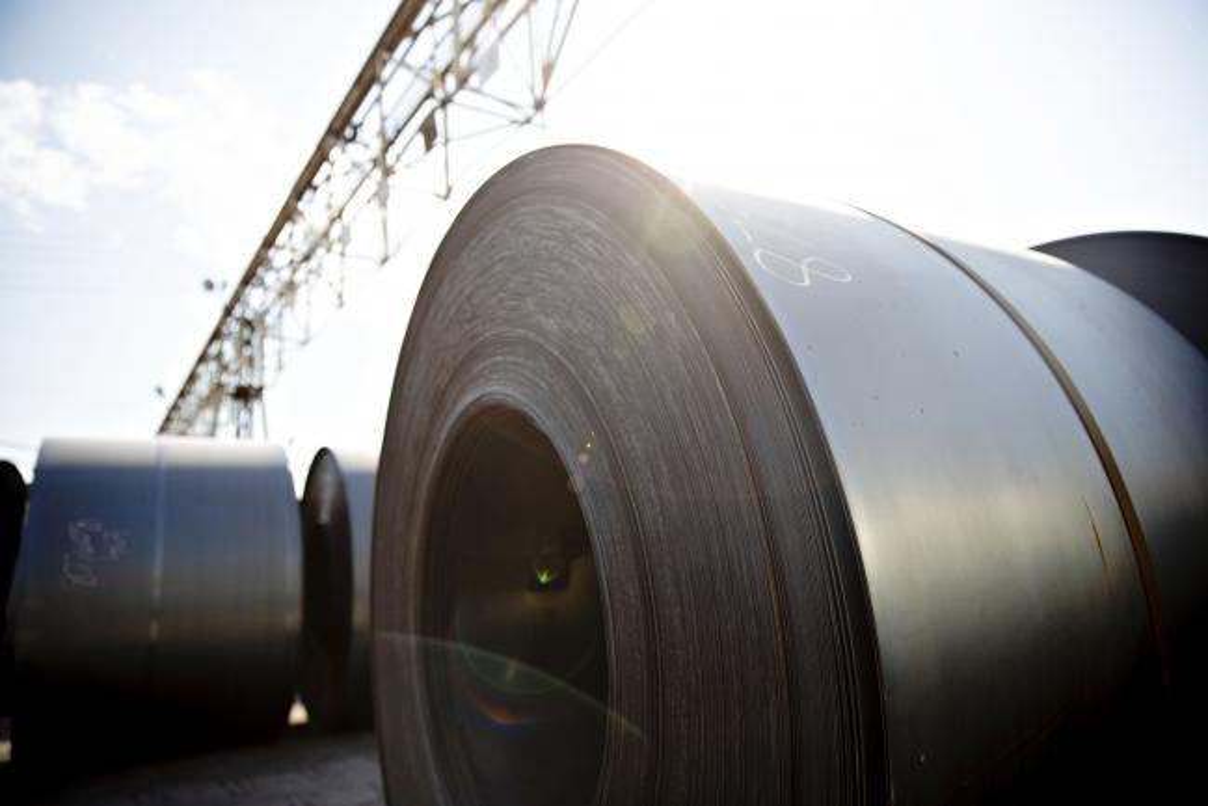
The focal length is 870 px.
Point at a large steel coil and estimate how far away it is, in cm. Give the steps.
Location: (155, 596)
Endpoints: (99, 752), (211, 443)
Size in the image = √((211 − 99)² + (752 − 443)²) = 329 px
Real size ≈ 176.0 cm
Depth = focal length × real size ÷ size in the image = 870 × 176.0 ÷ 329 = 465.4 cm
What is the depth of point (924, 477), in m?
1.707
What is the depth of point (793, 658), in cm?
165.0
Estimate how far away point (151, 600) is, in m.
4.601
